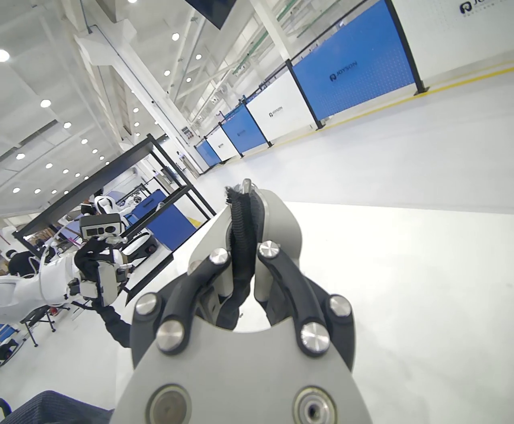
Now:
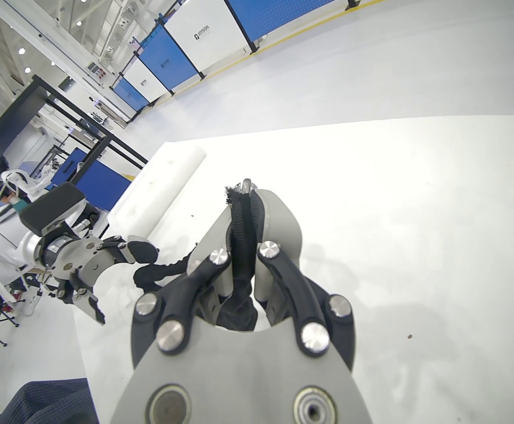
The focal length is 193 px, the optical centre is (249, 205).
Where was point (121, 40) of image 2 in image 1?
[210, 112]
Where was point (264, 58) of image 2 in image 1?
[329, 134]
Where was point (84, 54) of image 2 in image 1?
[181, 119]
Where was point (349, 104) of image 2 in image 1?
[416, 182]
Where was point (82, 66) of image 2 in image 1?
[178, 128]
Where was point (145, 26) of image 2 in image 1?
[230, 104]
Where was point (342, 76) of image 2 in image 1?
[408, 154]
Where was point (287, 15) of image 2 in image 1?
[353, 99]
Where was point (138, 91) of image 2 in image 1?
[215, 151]
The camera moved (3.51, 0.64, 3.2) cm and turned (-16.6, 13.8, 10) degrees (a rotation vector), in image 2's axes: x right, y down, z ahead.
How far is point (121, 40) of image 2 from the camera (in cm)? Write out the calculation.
In image 1: (210, 112)
Lens distortion: too large to triangulate
Estimated depth ≈ 411.0 cm
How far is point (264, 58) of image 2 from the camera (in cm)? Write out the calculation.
In image 1: (329, 134)
Lens distortion: too large to triangulate
Estimated depth ≈ 239.1 cm
